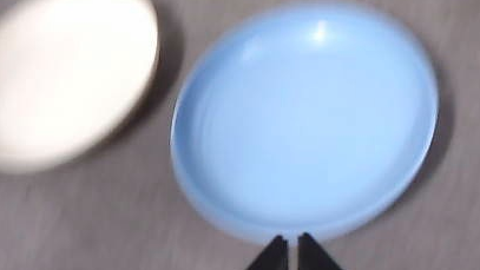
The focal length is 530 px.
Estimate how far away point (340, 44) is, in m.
0.427
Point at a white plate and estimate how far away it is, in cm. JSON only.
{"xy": [57, 70], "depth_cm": 49.7}
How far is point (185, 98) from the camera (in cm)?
41.5
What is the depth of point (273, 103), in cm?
41.8
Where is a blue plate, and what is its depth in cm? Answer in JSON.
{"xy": [306, 117], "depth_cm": 40.6}
